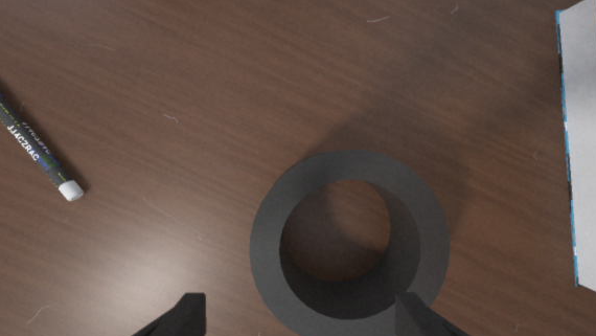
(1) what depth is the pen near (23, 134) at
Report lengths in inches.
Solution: 7.3 in
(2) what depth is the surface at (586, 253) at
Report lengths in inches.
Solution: 7.7 in
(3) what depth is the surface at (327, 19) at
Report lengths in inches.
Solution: 7.7 in
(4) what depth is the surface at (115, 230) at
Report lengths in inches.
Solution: 7.8 in
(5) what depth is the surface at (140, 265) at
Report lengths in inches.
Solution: 7.8 in
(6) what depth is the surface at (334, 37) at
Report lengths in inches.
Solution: 7.7 in
